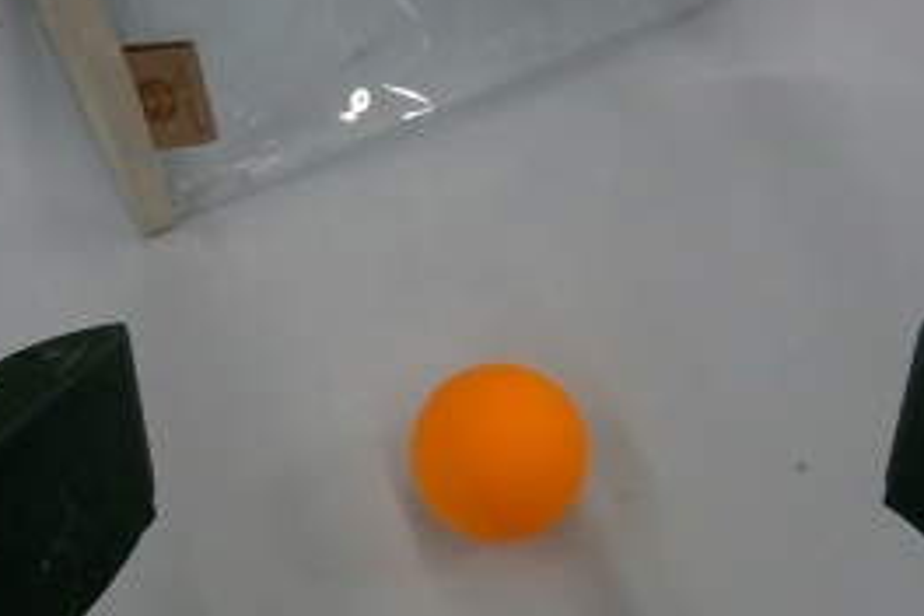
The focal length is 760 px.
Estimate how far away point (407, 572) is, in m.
0.182
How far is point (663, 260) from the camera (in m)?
0.219
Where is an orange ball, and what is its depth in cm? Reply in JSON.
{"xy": [498, 428], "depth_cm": 15.7}
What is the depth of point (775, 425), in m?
0.194
